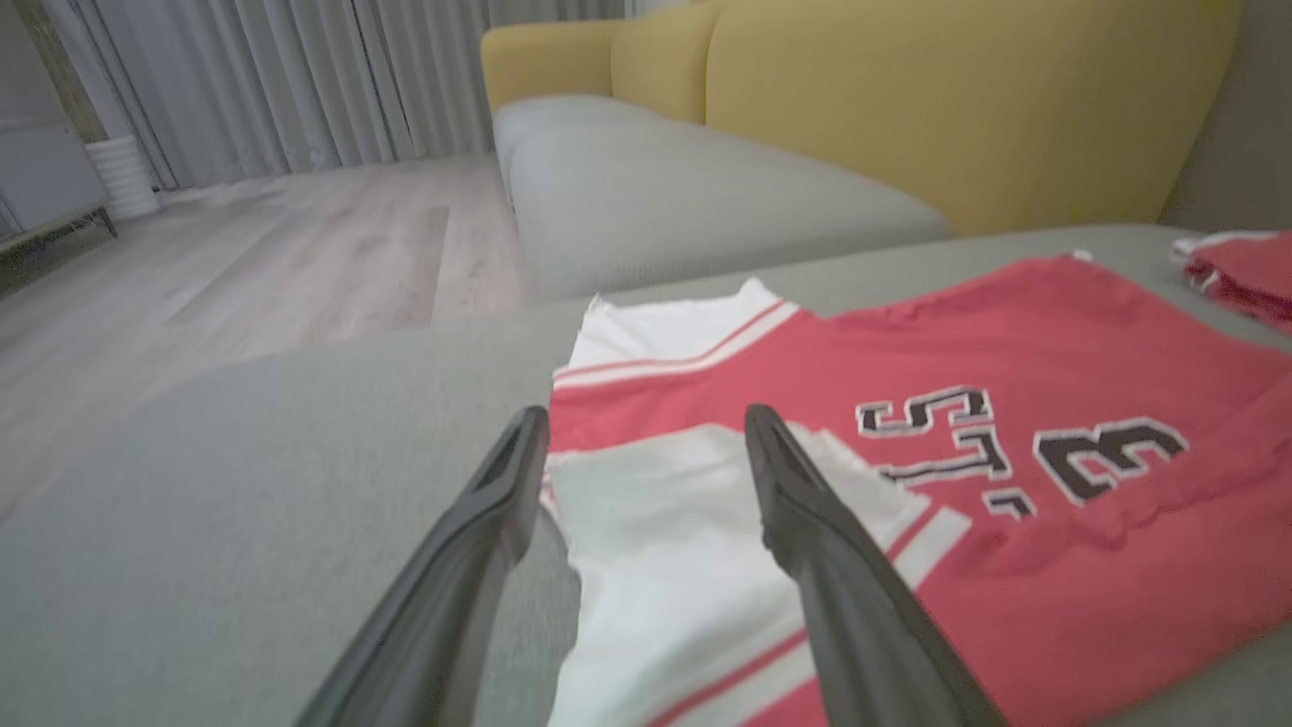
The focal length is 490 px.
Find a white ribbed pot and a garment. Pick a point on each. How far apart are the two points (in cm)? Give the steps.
White ribbed pot: pixel (114, 154), depth ≈ 211.1 cm
Garment: pixel (1030, 400), depth ≈ 23.2 cm
Gap in the image plane ≈ 280.1 cm
Depth gap = 211.1 - 23.2 = 187.9 cm
Total distance = √(gap in the image plane² + depth gap²) = √(280.1² + 187.9²) = 337.3 cm
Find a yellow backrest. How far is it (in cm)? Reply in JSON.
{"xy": [1015, 107], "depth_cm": 60.5}
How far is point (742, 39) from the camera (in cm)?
121.8
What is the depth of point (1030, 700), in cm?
13.2
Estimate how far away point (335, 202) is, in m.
2.276
